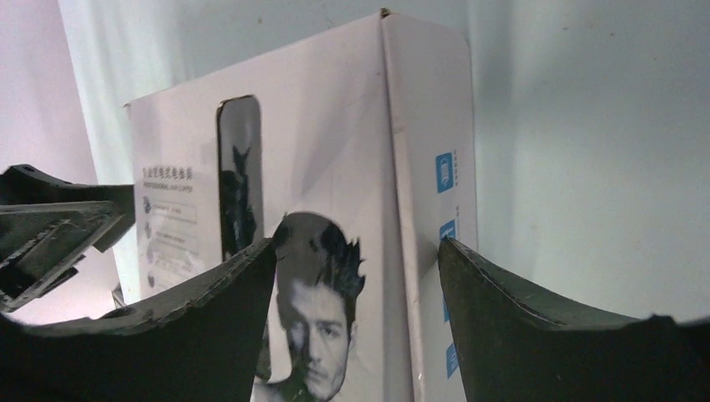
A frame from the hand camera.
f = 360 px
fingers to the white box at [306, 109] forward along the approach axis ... 4 centimetres
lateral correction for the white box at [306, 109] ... left
